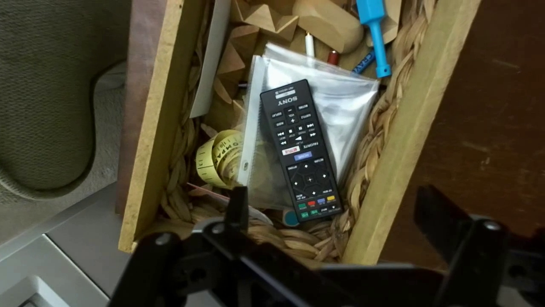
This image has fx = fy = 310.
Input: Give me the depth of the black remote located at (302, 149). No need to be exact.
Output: Roughly 0.28 metres from the viewpoint.
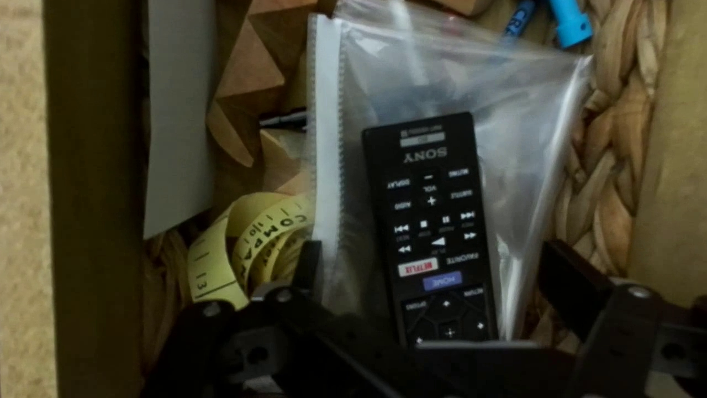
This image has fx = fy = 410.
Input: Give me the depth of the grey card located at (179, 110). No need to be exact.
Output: Roughly 0.14 metres from the viewpoint.
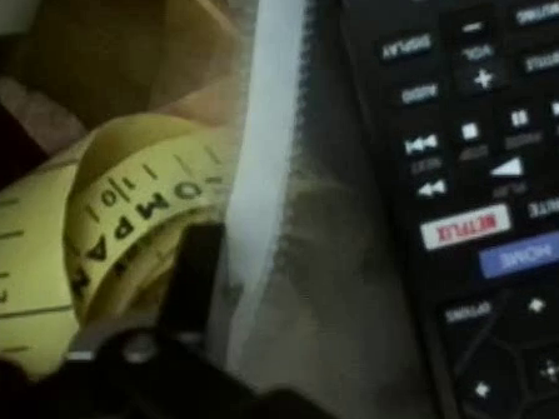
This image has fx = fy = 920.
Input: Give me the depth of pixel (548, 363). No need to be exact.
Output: Roughly 0.17 metres from the viewpoint.
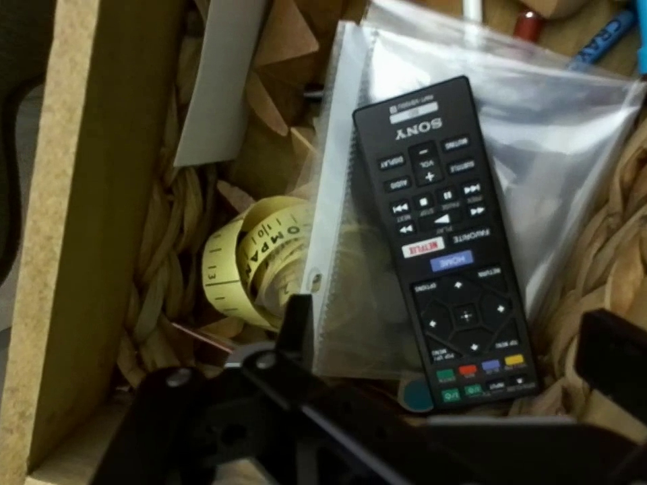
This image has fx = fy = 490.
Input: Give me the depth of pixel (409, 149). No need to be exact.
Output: Roughly 0.18 metres from the viewpoint.
